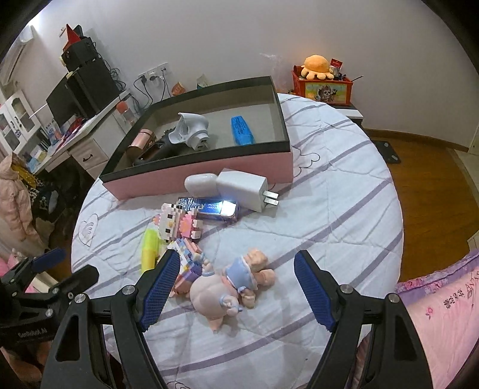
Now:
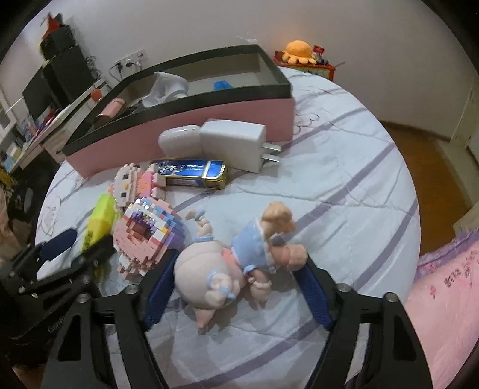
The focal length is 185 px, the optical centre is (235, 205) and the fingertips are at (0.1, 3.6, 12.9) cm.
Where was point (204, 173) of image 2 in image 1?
[221, 211]
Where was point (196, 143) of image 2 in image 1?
[214, 188]
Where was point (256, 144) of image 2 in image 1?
[258, 193]
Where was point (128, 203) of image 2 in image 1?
[171, 238]
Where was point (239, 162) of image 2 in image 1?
[246, 204]
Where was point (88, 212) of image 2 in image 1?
[126, 233]
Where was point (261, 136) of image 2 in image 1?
[262, 187]
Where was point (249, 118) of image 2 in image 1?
[256, 169]
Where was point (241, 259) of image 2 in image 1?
[235, 282]
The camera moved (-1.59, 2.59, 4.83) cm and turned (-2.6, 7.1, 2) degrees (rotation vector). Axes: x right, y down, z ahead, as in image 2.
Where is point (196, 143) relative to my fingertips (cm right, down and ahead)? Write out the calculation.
Match in image 1: (214, 188)
Lens distortion: too large to triangulate
Depth ≈ 14.7 cm
Right of the camera ≈ -3.3 cm
Down from the camera ≈ -5.2 cm
From the fingertips = (right, down, depth) - fingertips = (-3.3, -5.2, 14.7) - (0.1, 3.6, 12.9) = (-3.4, -8.8, 1.8) cm
Is that point where the fingertips would close? no
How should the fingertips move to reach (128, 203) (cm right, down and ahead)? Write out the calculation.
Match in image 1: (171, 238)
Lens distortion: too large to triangulate
Depth ≈ 13.4 cm
Right of the camera ≈ -8.8 cm
Down from the camera ≈ -0.2 cm
From the fingertips = (right, down, depth) - fingertips = (-8.8, -0.2, 13.4) - (0.1, 3.6, 12.9) = (-8.9, -3.8, 0.5) cm
Is that point where the fingertips would close? no
